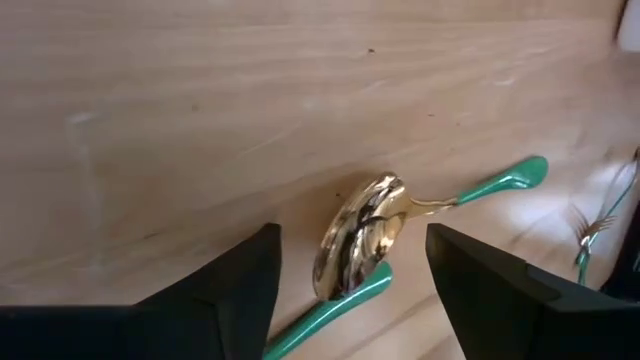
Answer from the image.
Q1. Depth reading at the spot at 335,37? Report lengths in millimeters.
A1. 90 millimeters

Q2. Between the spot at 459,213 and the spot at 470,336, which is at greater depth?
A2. the spot at 459,213

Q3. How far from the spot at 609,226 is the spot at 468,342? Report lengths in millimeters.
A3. 409 millimeters

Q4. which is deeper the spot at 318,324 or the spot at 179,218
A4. the spot at 318,324

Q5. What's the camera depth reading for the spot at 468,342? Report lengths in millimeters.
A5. 74 millimeters

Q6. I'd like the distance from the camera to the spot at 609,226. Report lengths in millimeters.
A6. 362 millimeters

